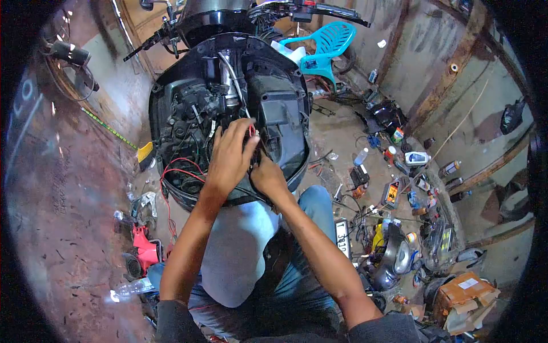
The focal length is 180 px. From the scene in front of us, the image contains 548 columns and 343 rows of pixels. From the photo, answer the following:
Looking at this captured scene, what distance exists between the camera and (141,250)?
758mm

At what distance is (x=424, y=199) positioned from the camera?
901mm

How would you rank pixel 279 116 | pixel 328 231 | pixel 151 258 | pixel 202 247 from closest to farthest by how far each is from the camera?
pixel 202 247, pixel 279 116, pixel 328 231, pixel 151 258

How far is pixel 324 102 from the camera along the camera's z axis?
1501mm

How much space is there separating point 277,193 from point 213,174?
0.424 feet

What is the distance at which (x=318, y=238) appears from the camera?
31.2 cm

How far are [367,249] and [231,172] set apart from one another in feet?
3.150

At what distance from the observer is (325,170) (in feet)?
3.810

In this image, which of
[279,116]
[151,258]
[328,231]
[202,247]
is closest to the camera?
[202,247]

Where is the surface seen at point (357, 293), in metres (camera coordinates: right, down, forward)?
(0.153, 0.222, 0.236)

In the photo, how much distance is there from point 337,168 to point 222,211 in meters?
0.925

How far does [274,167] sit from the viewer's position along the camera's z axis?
0.395 meters

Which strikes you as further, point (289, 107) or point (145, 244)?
point (145, 244)

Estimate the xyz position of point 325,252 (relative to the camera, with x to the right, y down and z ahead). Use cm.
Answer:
(9.7, 15.0, 29.8)

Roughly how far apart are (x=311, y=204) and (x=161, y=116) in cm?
47.2

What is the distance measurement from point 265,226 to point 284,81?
1.310 ft

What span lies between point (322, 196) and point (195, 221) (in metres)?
0.375

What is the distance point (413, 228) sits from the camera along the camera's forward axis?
91.3cm

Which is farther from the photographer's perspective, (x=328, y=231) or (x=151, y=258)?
(x=151, y=258)

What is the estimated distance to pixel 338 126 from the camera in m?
1.344

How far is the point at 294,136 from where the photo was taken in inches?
17.24

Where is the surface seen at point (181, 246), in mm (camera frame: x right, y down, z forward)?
(-174, 138, 275)

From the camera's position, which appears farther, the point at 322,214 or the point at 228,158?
the point at 322,214
